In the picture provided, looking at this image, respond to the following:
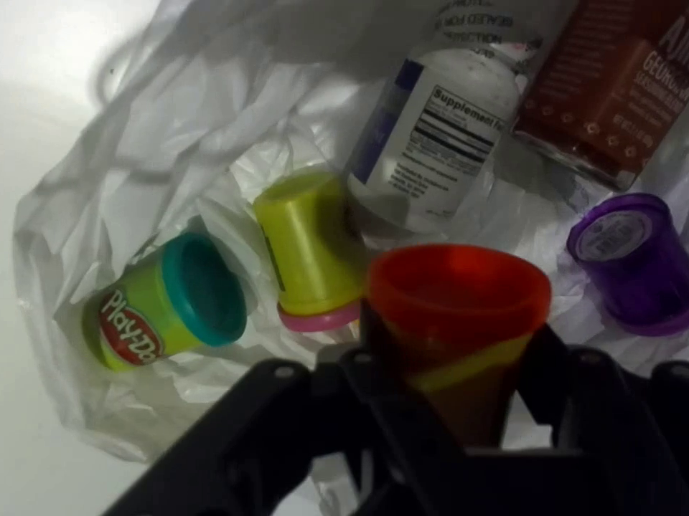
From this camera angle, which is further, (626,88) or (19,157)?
(19,157)

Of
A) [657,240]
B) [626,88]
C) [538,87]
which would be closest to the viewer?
[626,88]

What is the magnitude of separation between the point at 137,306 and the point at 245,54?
106 millimetres

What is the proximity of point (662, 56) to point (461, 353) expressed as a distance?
0.454 ft

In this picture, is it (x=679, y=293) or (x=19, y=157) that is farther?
(x=679, y=293)

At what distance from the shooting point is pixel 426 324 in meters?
0.129

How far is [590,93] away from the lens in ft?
0.635

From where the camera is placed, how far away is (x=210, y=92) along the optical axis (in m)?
0.197

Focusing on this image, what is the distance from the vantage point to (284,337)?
0.255 meters

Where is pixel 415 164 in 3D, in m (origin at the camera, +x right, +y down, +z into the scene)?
(0.026, -0.034, 0.192)

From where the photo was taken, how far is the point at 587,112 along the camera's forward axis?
19.3cm

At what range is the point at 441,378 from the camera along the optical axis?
5.28 inches

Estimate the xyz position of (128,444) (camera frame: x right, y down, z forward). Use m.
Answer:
(-0.090, 0.078, 0.220)

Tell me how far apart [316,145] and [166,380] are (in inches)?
5.05

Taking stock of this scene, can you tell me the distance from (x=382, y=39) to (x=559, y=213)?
119 mm

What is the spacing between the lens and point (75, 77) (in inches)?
8.29

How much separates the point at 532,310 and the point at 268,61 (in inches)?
5.42

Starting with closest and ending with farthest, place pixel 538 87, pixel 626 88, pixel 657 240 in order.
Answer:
1. pixel 626 88
2. pixel 538 87
3. pixel 657 240

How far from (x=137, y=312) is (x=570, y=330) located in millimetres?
214

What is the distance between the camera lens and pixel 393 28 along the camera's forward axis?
0.213 meters

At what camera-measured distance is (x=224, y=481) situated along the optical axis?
8.7 cm

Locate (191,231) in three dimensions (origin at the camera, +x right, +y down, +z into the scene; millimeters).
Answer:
(-66, -12, 228)

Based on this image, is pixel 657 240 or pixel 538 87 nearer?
pixel 538 87
